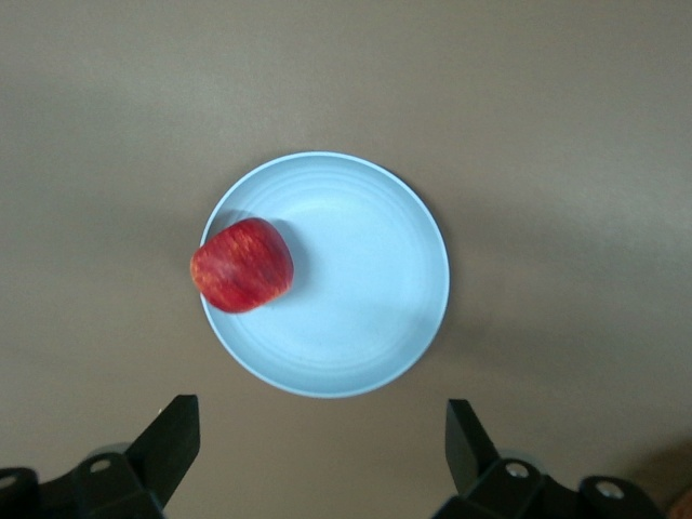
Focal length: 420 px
Give the lateral move that would center the gripper on the light blue plate near <359, 316>. Use a full sentence.
Laterally, the light blue plate near <359, 316> lies away from the gripper tips by 1.9 cm to the right.
Tell me the along-axis distance from the gripper's tips to the apple near <241, 269>. Use a full sentence.
Only counting the approach direction, the apple near <241, 269> is forward of the fingertip plane by 12.8 cm.
Estimate the sideways and vertical offset of the apple near <241, 269> from the gripper's line of sight. Use a full sentence.
To face the apple near <241, 269> head-on, the hand should translate 6.4 cm to the left and 4.7 cm up.
How far is it, along the gripper's heading, from the fingertips to the light blue plate near <359, 316>? Use a full sentence.
Moving straight along its axis, the tool tip reaches the level of the light blue plate near <359, 316> after 19.0 cm.
